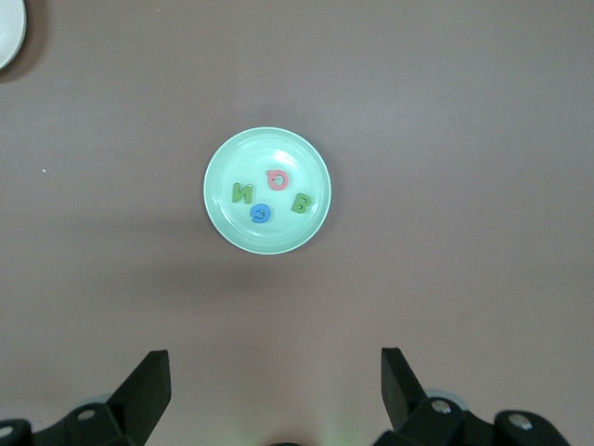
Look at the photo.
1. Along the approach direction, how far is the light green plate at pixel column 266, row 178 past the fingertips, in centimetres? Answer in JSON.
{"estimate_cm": 42.5}
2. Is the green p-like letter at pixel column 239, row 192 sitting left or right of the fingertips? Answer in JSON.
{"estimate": "left"}
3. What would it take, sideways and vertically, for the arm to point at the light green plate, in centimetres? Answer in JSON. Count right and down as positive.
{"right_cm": -3.7, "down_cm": -8.4}
